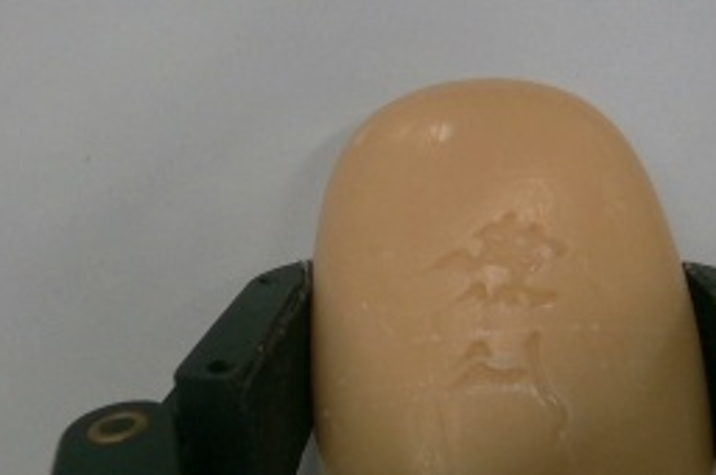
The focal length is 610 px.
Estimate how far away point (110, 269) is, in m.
0.114
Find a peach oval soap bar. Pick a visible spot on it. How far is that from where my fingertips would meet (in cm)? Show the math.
Where the fingertips would meet: pixel (485, 311), depth ≈ 11.4 cm
Peach oval soap bar: pixel (513, 414), depth ≈ 7.1 cm
Forward = object depth - fingertip depth = 7.1 - 11.4 = -4.3 cm
Right of the fingertips ≈ 0.0 cm
Down from the fingertips ≈ 0.9 cm
Total distance = √(forward² + right² + down²) = √((-4.3)² + 0.0² + 0.9²) = 4.4 cm
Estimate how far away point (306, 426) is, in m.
0.085
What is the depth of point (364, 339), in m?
0.078
